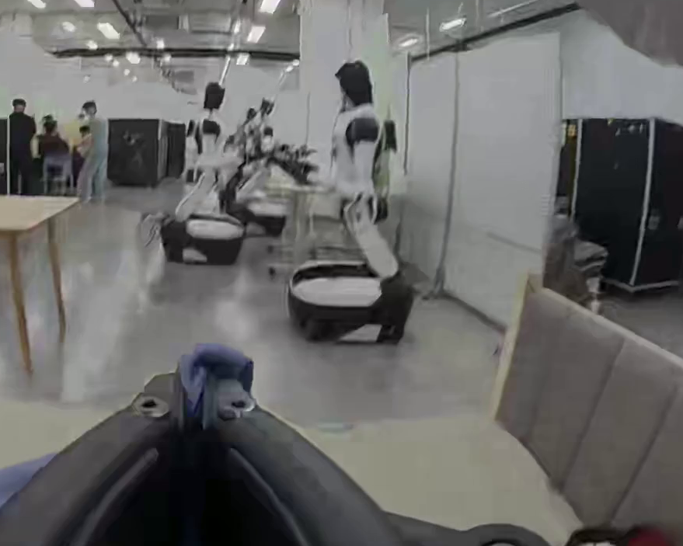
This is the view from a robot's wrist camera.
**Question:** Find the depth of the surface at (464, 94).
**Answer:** 2.95 metres

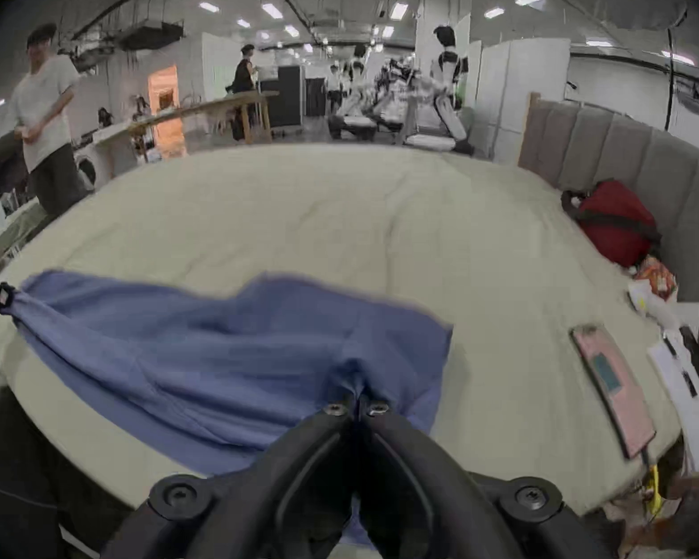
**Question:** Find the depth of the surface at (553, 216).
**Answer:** 0.47 metres

